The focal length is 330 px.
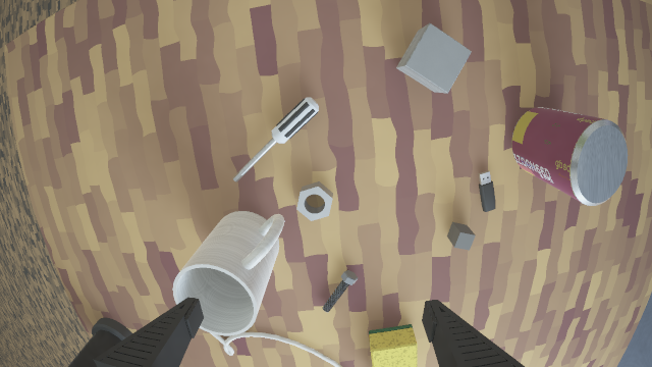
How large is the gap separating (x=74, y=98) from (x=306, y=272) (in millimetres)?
353

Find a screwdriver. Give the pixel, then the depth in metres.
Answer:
(284,130), 0.295 metres

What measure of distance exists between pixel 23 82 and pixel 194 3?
11.38 inches

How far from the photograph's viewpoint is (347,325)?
1.249 ft

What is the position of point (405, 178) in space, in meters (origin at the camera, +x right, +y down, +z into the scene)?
(0.081, -0.005, 0.323)

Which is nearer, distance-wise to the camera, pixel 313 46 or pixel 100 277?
pixel 313 46

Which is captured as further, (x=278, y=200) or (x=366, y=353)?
(x=366, y=353)

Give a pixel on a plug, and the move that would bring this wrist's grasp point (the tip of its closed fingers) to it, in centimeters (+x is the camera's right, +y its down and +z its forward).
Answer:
(487, 192), offset (17.6, -4.7, 18.1)

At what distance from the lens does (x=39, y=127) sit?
31.8cm

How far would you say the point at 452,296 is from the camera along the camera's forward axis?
1.194ft

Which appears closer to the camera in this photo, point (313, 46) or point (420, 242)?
point (313, 46)

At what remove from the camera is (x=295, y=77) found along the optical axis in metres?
0.298

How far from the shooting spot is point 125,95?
0.305 m

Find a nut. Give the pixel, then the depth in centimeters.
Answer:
(315, 210), 32.7 centimeters

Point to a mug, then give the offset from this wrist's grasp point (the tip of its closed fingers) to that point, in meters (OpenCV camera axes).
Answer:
(229, 258), offset (-0.070, 0.003, 0.116)

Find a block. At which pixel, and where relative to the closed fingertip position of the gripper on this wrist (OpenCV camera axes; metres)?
[434,59], offset (0.097, -0.159, 0.114)

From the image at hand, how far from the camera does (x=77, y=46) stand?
0.288 m

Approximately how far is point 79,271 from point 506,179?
0.585 meters

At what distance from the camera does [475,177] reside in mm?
320

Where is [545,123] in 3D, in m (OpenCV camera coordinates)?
(0.201, -0.054, 0.249)

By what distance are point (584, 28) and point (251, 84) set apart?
379 mm

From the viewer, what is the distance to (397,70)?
0.958 ft

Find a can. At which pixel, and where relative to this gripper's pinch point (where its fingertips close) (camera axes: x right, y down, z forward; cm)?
[572, 153], offset (19.8, -8.0, 7.0)
